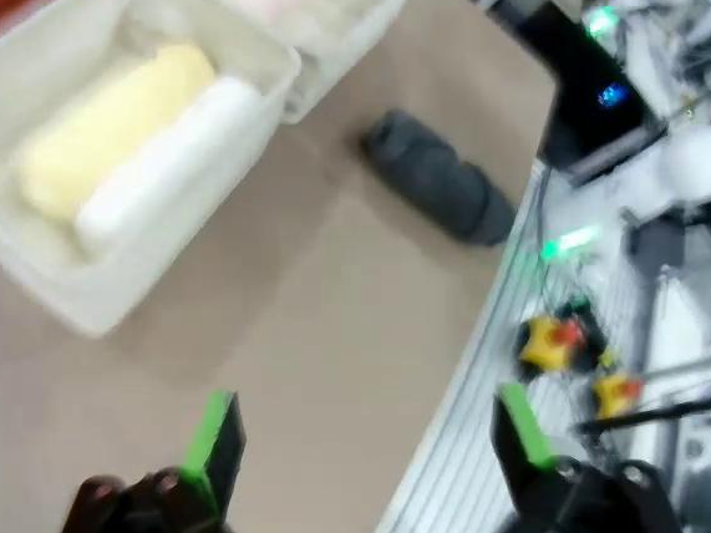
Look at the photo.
Camera-to-yellow towel at <113, 130> range, in millimetres? Number only.
339
How far apart, point to point, are the spot at pixel <453, 211> and the yellow towel at <113, 130>, in millimetres? Number only.
374
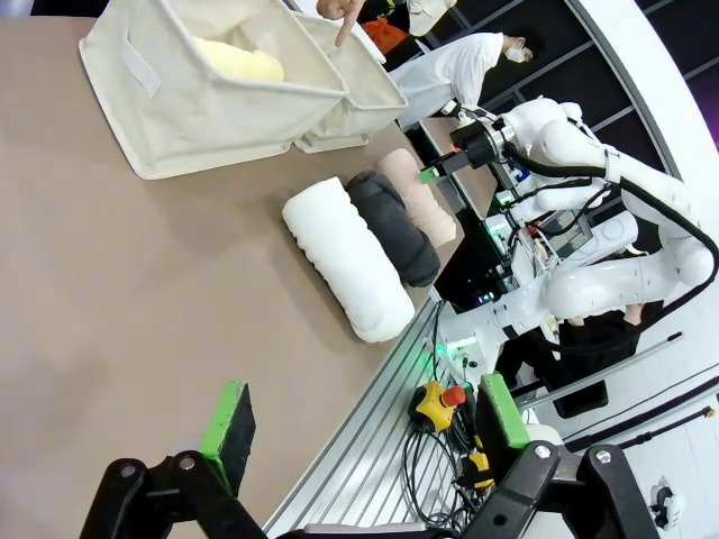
Camera-to-white towel at <343, 258> range, in millimetres? Number only.
483
How far apart, point to point, are the spot at pixel <324, 135> and the white towel at <343, 258>, in millimetres? Number only.
240
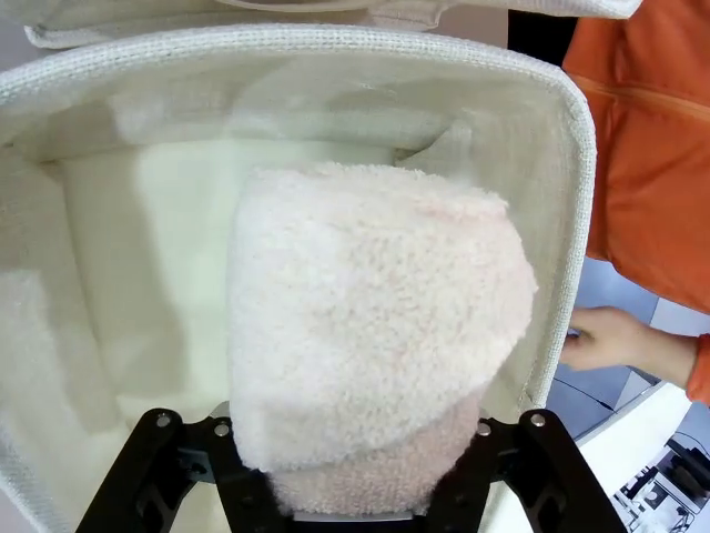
Camera-to-pink towel at <373, 334> range, in millimetres? Number only.
79
How far apart, point to point, are the spot at pixel <689, 245> and the pink towel at <373, 334>, in millimetres? Number only.
365
